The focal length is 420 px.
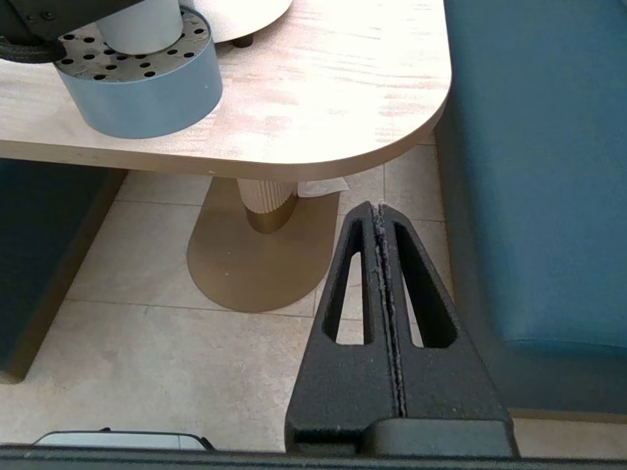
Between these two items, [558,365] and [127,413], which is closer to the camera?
[558,365]

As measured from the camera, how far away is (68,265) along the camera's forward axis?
1.05 metres

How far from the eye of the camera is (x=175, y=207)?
1223mm

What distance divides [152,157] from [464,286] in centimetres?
62.2

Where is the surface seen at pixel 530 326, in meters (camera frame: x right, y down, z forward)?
(0.296, 0.126, 0.555)

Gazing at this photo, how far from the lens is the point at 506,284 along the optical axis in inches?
23.59

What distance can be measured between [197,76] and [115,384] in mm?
835

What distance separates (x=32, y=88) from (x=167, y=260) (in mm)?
782

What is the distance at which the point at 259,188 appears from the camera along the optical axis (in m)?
1.03

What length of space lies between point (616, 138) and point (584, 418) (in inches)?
22.30

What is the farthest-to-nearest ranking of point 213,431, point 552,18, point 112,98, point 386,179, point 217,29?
point 386,179 → point 552,18 → point 213,431 → point 217,29 → point 112,98

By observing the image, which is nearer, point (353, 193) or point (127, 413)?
point (127, 413)

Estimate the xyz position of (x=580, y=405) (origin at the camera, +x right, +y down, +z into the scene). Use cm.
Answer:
(49.5, 31.6, 74.3)

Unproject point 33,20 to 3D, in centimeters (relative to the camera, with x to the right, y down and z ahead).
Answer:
(-17.1, -13.1, 26.4)

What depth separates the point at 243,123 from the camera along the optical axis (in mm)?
344

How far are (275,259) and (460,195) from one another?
1.650ft

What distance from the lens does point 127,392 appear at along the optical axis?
0.93m

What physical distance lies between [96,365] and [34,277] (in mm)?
236

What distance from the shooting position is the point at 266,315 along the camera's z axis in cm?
102.1

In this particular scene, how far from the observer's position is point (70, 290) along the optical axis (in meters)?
1.07

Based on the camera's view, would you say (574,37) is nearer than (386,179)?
Yes

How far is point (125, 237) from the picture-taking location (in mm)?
1166

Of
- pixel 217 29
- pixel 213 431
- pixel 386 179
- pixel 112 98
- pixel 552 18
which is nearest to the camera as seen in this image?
pixel 112 98
